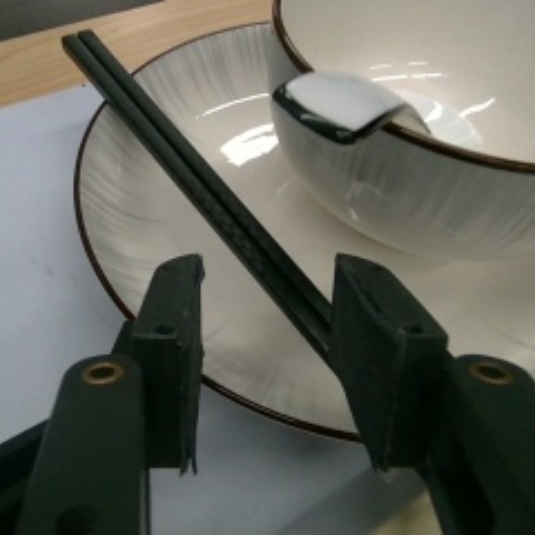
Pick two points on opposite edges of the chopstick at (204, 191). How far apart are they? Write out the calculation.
Physical span ≈ 1.1 cm
Edges: (192, 202), (219, 179)
Apparent span = √((219 - 192)² + (202 - 179)²) = 35 px
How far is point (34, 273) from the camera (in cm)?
16.5
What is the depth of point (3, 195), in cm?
18.6
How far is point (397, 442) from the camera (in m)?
0.071
